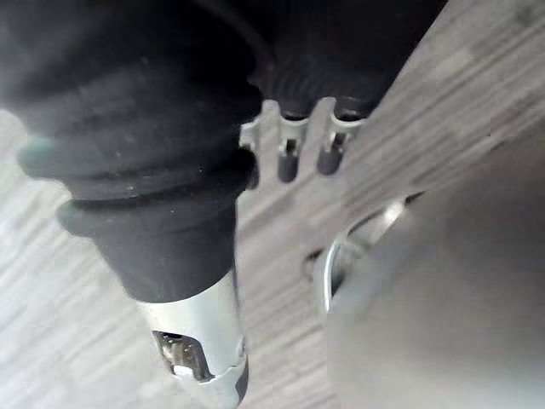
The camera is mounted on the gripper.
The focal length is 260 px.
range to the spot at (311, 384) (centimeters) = 57
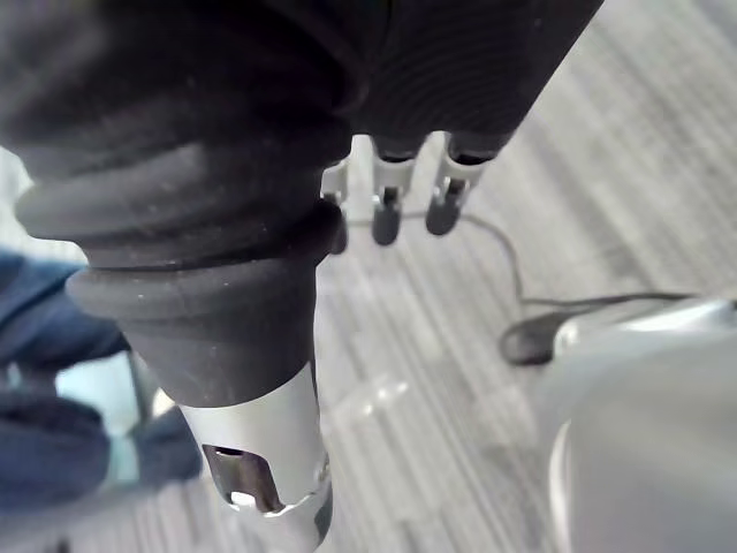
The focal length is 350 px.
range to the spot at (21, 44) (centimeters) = 4
